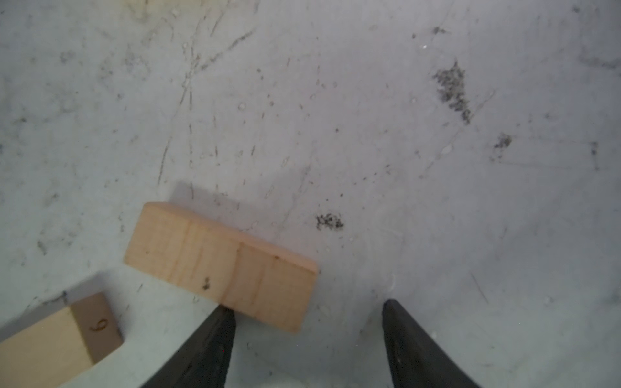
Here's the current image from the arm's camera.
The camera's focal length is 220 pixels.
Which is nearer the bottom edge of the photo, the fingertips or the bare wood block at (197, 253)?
The fingertips.

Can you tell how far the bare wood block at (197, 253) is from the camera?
About 88 millimeters.

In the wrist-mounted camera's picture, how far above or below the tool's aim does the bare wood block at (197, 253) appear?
Up: 26 millimeters.

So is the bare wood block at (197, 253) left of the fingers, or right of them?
Left.

